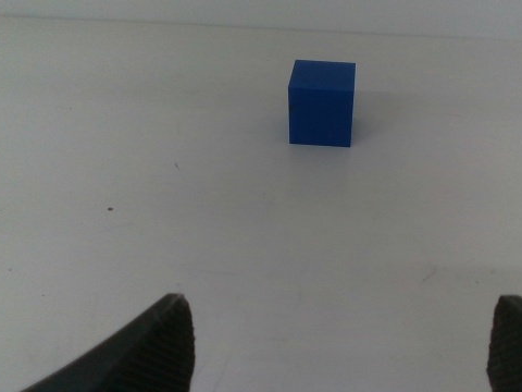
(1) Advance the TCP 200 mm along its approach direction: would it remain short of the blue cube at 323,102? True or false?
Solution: true
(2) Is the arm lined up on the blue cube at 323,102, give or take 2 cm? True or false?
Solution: true
